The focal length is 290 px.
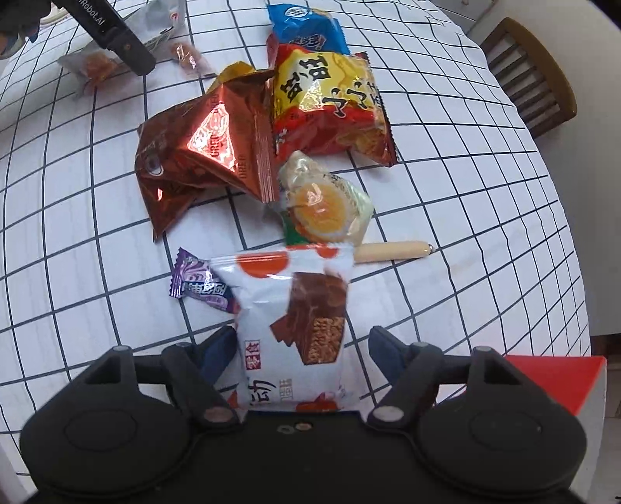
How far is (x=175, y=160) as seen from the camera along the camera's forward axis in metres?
0.126

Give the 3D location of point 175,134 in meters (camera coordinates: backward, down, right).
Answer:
(-0.124, -0.065, -0.064)

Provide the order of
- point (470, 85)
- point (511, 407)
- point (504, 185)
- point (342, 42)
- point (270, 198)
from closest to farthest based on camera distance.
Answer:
1. point (511, 407)
2. point (270, 198)
3. point (342, 42)
4. point (504, 185)
5. point (470, 85)

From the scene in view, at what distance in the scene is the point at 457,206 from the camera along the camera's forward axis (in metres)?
0.222

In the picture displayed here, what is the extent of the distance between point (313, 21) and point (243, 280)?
224 millimetres

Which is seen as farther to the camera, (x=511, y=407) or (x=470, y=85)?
(x=470, y=85)

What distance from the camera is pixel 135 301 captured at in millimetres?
151

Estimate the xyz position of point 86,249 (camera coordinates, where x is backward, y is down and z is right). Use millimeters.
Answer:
(-147, -9, -140)

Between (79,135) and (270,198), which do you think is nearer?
(270,198)

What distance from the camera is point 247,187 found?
131 millimetres

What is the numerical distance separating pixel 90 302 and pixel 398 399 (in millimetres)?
176

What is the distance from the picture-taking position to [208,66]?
0.189 metres

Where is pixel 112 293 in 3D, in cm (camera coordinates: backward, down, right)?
(-14.8, 1.8, -11.7)

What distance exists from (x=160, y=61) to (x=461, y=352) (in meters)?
0.352

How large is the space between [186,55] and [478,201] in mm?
289

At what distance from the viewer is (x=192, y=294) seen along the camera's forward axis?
0.156 metres

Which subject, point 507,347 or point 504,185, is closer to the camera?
point 507,347

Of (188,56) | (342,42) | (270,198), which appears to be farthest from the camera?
(342,42)

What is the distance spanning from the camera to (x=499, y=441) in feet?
0.133

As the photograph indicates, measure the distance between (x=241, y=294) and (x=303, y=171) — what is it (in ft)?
0.247

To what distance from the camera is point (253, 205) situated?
0.180 meters

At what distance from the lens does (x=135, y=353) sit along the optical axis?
0.474ft

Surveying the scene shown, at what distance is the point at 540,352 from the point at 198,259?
337 millimetres
